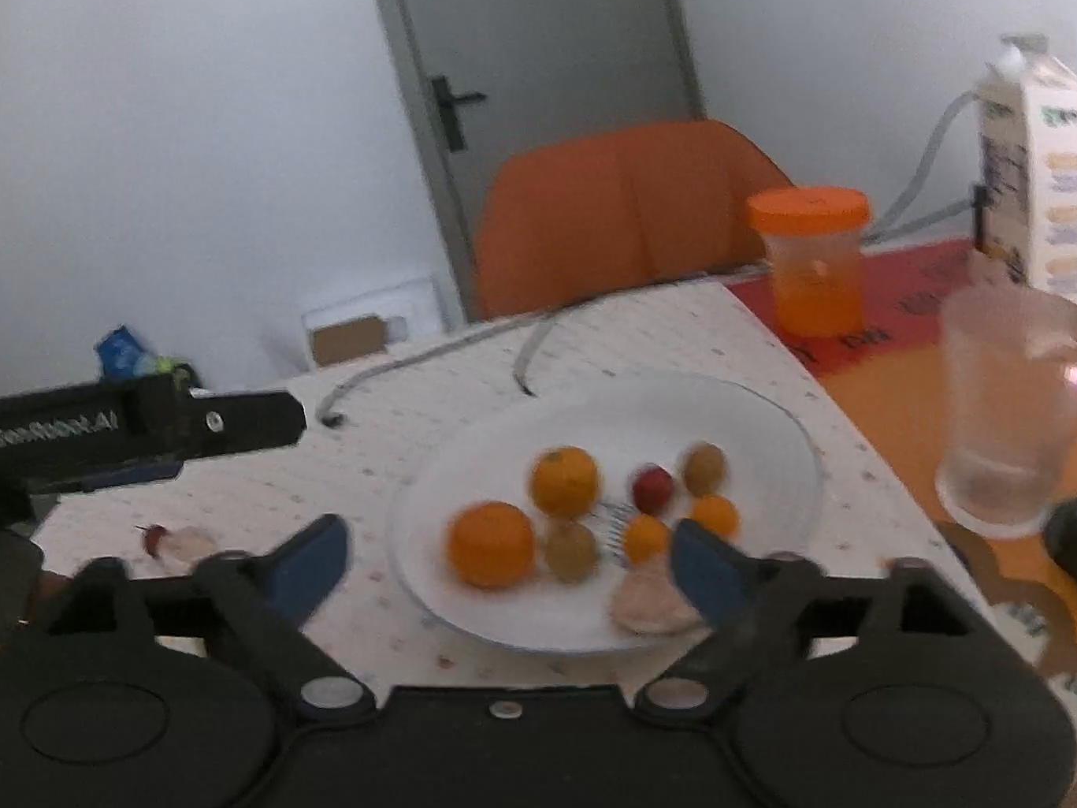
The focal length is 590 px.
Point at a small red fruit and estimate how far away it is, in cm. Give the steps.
Location: (652, 488)
Edge pixels: (638, 509), (664, 469)
Apparent span = √((664 - 638)² + (509 - 469)²) = 48 px
Physical span ≈ 2.3 cm
Depth = focal length × physical span / apparent span = 590 × 2.3 / 48 = 28.3 cm
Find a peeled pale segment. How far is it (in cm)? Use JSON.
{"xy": [652, 602], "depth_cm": 19.7}
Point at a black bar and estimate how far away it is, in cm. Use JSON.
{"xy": [97, 427], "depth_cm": 10.9}
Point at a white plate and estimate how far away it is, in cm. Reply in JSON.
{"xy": [766, 415], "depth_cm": 28.1}
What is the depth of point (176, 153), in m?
1.584
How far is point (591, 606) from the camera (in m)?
0.241
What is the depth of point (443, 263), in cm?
178.4
